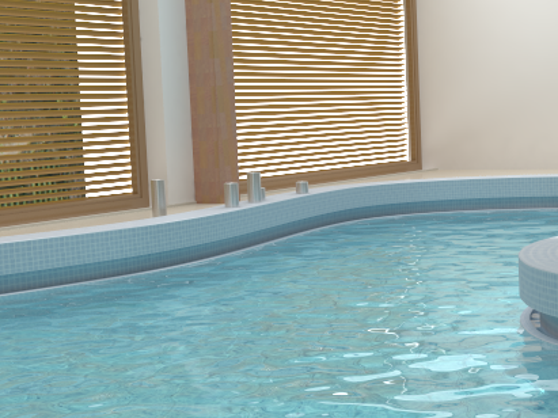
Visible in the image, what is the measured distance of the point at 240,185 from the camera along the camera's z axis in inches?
491

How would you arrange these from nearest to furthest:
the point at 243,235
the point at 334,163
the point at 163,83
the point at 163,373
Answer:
the point at 163,373 < the point at 243,235 < the point at 163,83 < the point at 334,163

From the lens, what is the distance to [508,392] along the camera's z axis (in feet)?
14.9

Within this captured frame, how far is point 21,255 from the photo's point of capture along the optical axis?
7.94m

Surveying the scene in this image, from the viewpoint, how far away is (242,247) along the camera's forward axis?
32.4 ft

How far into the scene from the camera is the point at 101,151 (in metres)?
11.2

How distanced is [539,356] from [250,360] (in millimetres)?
1288

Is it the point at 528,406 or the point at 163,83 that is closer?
the point at 528,406

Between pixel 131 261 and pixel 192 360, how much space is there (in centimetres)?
321

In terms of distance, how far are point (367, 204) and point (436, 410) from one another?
7.53 metres

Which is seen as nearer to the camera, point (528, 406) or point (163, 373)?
point (528, 406)

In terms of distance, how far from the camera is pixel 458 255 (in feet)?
28.6

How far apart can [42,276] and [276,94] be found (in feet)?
18.7

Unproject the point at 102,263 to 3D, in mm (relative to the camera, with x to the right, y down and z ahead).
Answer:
(-1190, 376, 8471)

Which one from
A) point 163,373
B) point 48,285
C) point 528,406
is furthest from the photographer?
point 48,285

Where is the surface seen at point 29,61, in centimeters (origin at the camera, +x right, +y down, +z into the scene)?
(-205, -123, 1040)

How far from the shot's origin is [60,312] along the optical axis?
7.09 m

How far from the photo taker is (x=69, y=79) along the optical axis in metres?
10.8

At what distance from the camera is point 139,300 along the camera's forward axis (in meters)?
7.38

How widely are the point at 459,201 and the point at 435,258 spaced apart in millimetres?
3780

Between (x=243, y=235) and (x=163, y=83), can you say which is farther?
(x=163, y=83)

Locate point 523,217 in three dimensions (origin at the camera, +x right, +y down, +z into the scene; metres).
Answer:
(2.33, 0.08, 11.32)

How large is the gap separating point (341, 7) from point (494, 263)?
701 cm
